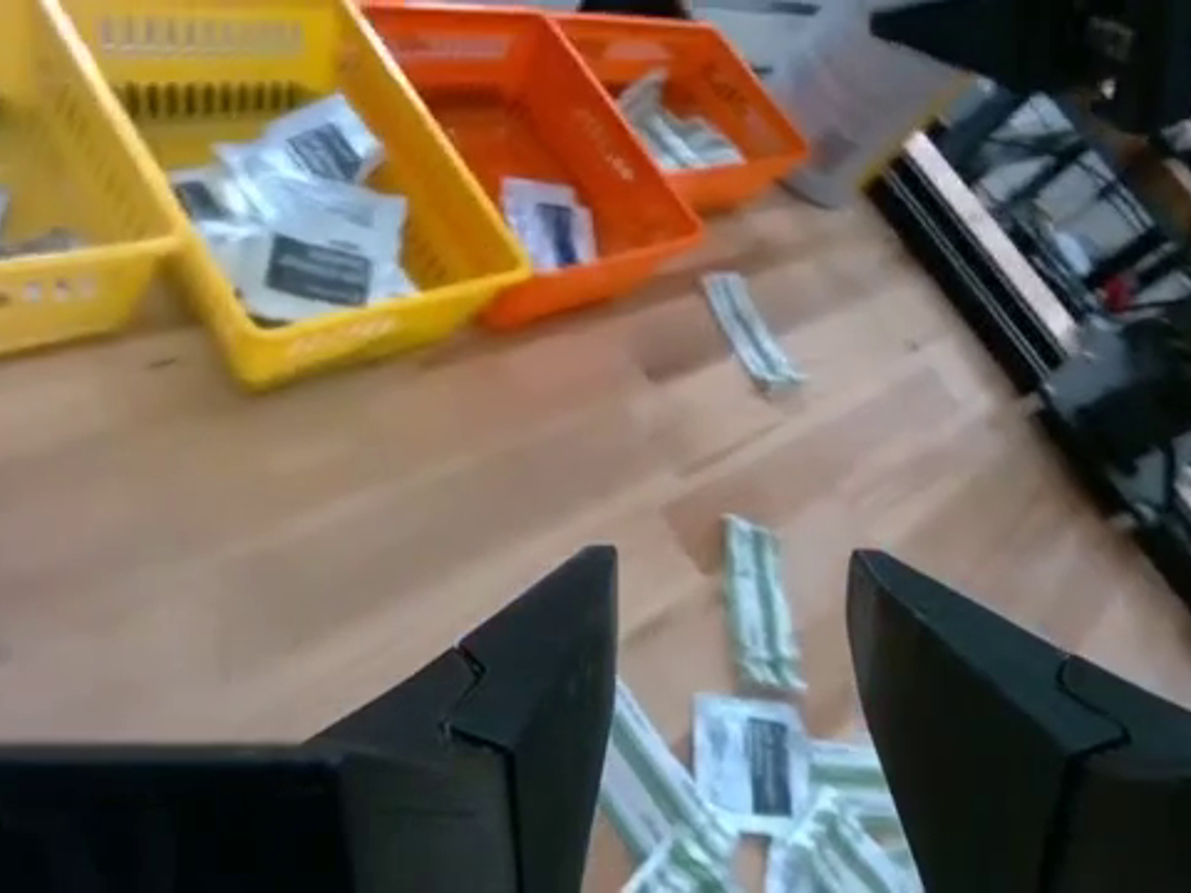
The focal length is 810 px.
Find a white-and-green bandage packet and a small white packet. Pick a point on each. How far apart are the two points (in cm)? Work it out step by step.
White-and-green bandage packet: at (765, 648), depth ≈ 35.9 cm
Small white packet: at (748, 740), depth ≈ 32.9 cm
Offset across the image ≈ 3.2 cm
Depth offset = 35.9 - 32.9 = 3.0 cm
Straight-line distance = √(offset across the image² + depth offset²) = √(3.2² + 3.0²) = 4.4 cm
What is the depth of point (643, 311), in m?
0.431
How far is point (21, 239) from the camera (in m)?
0.265
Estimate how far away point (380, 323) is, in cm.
28.2
